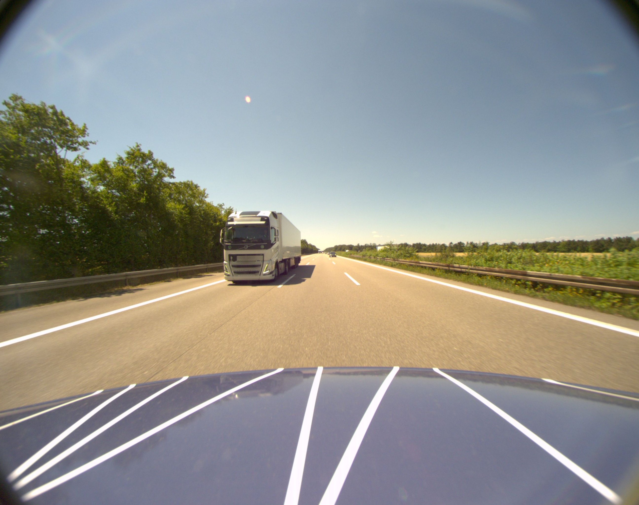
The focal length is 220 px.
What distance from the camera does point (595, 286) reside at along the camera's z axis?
5411 millimetres

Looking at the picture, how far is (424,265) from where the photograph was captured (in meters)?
14.6

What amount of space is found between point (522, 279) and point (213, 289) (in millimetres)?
12401

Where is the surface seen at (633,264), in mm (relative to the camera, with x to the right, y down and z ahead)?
(8171, 257, 5866)

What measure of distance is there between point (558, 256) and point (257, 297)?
1196cm

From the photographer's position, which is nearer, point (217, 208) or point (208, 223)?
point (208, 223)

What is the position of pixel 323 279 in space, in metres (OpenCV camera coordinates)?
(0.15, 1.45, 13.16)

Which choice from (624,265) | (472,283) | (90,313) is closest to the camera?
(624,265)

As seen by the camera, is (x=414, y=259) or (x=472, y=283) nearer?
(x=472, y=283)

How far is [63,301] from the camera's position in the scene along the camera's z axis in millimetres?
9858

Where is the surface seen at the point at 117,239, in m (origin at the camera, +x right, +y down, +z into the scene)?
(-12.32, -0.96, 13.58)

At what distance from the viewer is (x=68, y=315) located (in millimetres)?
6609

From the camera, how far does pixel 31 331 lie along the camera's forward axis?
5255 mm

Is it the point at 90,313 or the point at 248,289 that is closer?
the point at 90,313

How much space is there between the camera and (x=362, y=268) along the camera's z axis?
66.9 ft

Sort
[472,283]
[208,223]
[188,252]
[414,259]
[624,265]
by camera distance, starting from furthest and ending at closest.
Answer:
[208,223] > [188,252] > [414,259] > [472,283] > [624,265]

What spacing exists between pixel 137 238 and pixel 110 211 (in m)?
2.93

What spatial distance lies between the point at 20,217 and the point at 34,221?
0.39 meters

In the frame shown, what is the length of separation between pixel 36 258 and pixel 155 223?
26.6ft

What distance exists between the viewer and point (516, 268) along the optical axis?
8658 millimetres

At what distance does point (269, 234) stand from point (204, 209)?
14.7 metres

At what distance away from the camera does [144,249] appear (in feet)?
51.1

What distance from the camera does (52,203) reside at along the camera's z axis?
11007 mm
